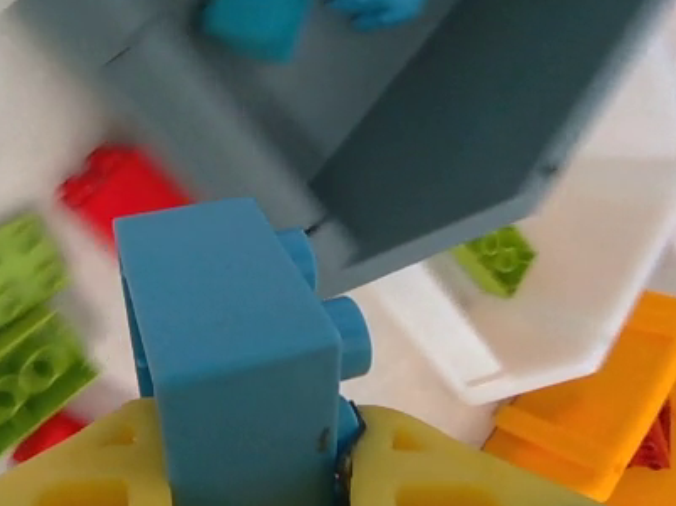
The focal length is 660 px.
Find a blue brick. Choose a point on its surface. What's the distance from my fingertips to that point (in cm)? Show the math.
Where the fingertips would meet: pixel (265, 450), depth ~ 9.3 cm
Blue brick: pixel (230, 349), depth ~ 6.3 cm
Ahead = object depth - fingertip depth = 6.3 - 9.3 = -3.0 cm
Right of the fingertips ~ -0.4 cm
Down from the fingertips ~ -2.1 cm
Straight-line distance = sqrt(ahead**2 + right**2 + down**2) = sqrt((-3.0)**2 + (-0.4)**2 + (-2.1)**2) = 3.7 cm
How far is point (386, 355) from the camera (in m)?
0.35
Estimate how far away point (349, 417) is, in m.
0.08
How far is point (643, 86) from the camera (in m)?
0.34
